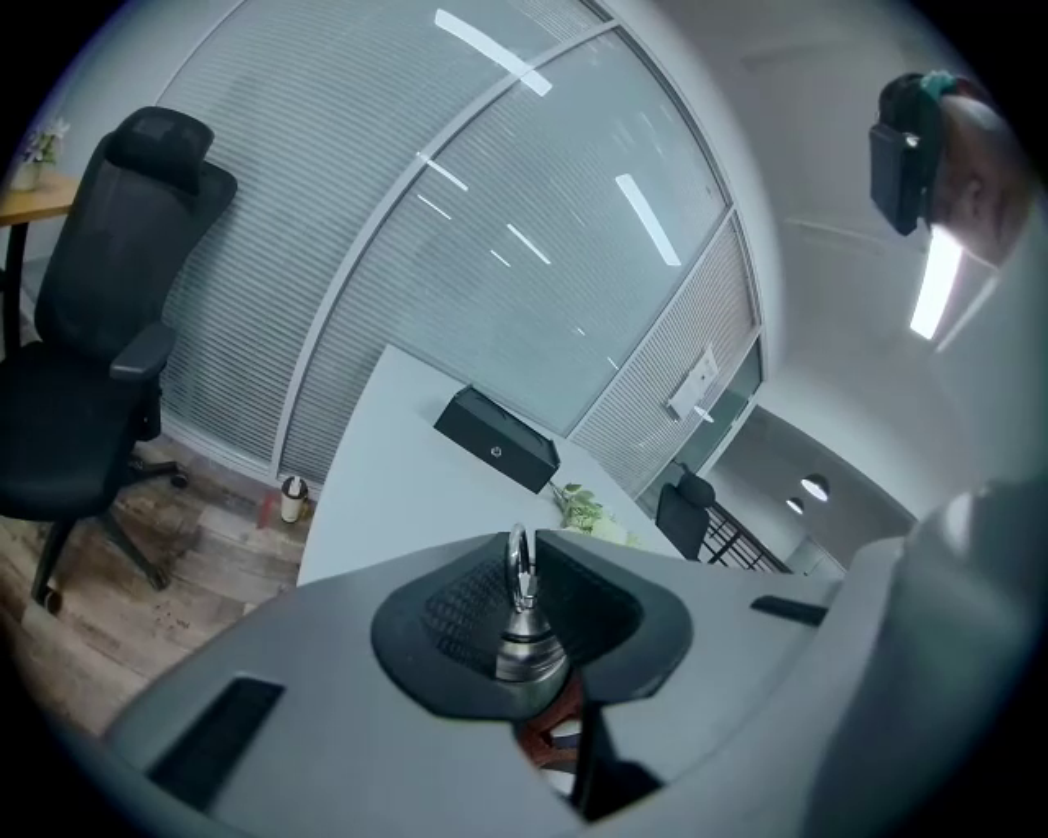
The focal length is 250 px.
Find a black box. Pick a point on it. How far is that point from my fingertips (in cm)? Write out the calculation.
Where the fingertips would meet: at (539, 526), depth: about 11.0 cm
Black box: at (488, 432), depth: about 44.6 cm
Ahead = object depth - fingertip depth = 44.6 - 11.0 = 33.6 cm
Right of the fingertips: about -7.0 cm
Down from the fingertips: about -1.6 cm
Distance = sqrt(ahead^2 + right^2 + down^2) = sqrt(33.6^2 + (-7.0)^2 + (-1.6)^2) = 34.4 cm
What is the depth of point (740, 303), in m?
1.26
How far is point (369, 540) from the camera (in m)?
0.19
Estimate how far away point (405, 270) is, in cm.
62.5
